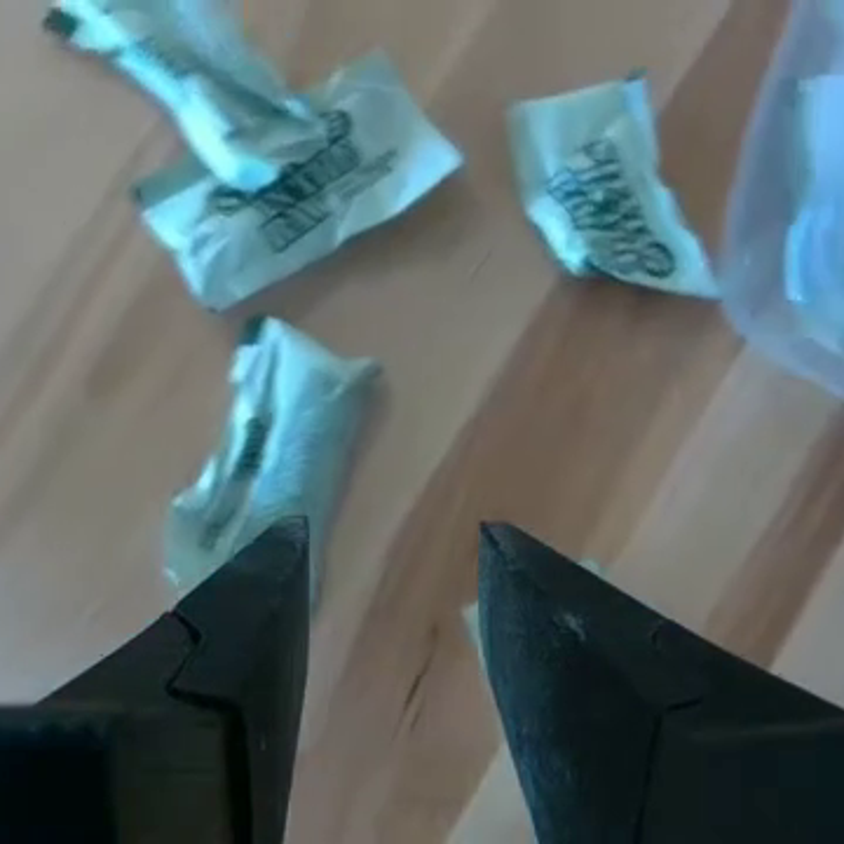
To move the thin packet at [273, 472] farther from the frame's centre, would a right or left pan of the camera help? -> right
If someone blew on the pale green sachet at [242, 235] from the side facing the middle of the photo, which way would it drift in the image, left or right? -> left
